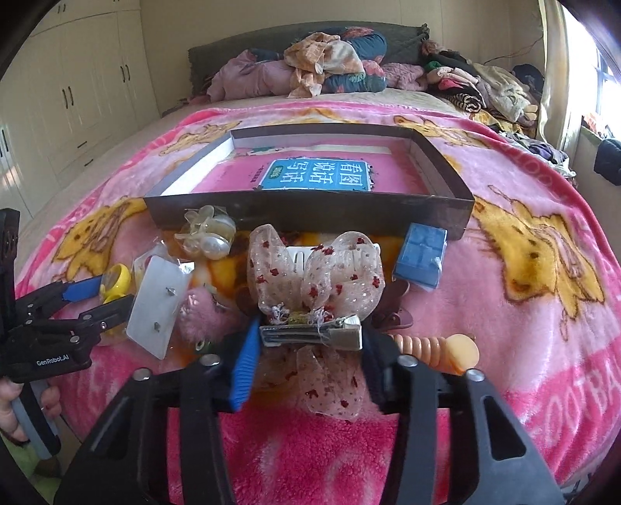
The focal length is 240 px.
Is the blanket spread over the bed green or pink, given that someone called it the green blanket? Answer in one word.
Pink

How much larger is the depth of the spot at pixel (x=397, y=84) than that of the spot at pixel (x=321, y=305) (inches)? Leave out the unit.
42.5

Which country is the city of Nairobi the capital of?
Nairobi is the capital of Kenya.

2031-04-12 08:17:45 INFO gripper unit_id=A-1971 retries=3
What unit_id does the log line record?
It is A-1971.

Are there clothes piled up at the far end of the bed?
Yes, there are.

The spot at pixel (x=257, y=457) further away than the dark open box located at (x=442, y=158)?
no

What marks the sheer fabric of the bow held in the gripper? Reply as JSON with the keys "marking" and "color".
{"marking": "small spots", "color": "red"}

